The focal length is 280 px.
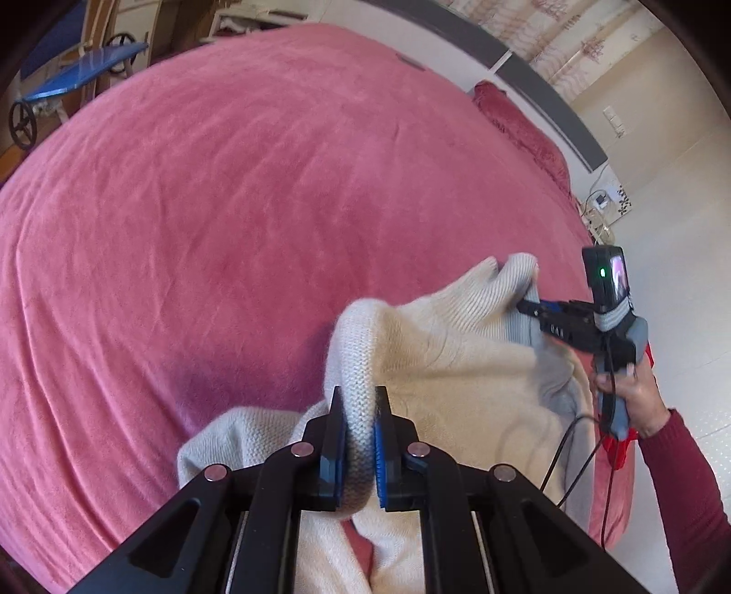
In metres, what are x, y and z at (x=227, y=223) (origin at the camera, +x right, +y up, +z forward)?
(-0.107, 0.076, 0.200)

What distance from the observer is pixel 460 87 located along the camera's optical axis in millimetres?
939

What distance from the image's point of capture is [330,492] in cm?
6.5

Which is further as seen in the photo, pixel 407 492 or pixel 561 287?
pixel 561 287

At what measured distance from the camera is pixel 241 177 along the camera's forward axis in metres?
0.22

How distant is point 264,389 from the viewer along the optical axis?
0.17m

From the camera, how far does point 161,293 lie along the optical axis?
159mm

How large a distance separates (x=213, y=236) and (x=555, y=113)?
1.75m

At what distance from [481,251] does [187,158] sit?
37.0 centimetres

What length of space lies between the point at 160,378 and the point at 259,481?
12.6 centimetres

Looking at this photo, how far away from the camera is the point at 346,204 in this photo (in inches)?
10.48

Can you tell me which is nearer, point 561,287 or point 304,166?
point 304,166

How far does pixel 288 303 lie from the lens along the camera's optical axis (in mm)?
200

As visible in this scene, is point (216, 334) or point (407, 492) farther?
point (216, 334)

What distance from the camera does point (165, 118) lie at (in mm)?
207

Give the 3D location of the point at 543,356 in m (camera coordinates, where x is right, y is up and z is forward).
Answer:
(0.206, -0.044, 0.265)

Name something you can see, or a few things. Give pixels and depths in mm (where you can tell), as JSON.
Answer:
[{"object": "pink pillow", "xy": [526, 133], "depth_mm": 926}, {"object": "blue wheeled table", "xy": [69, 78]}, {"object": "pink bed", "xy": [229, 206], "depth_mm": 206}, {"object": "cream knit sweater", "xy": [457, 357]}]

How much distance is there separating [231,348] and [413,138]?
44.2 centimetres
